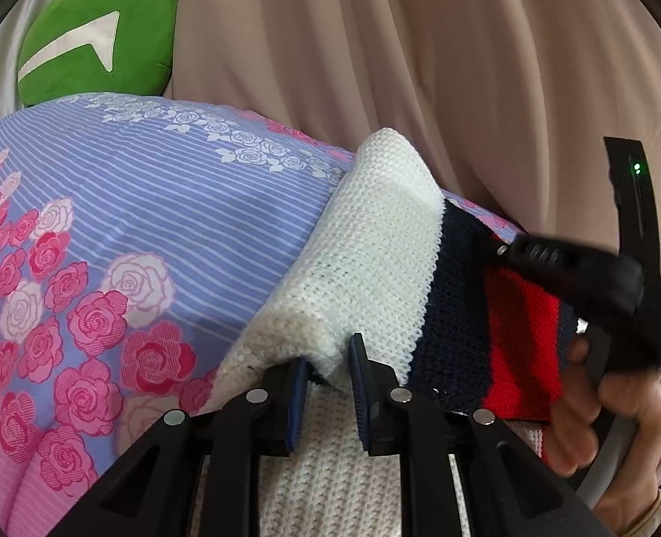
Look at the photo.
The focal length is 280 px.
Is the spot at x=222, y=321 or is the spot at x=451, y=197 the farther one from the camera? -> the spot at x=451, y=197
Estimate the camera's range to the spot at x=404, y=81. [cm] -> 24.2 cm
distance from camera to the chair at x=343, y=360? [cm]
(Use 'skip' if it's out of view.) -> skip
Find the sweater and give the pixel. (Use 'skip' if it's out of view.) -> x=373, y=268
What's the distance between the beige curtain at x=418, y=71 and the spot at x=462, y=463? [cm]
(Use 'skip' if it's out of view.) -> 32.5 cm
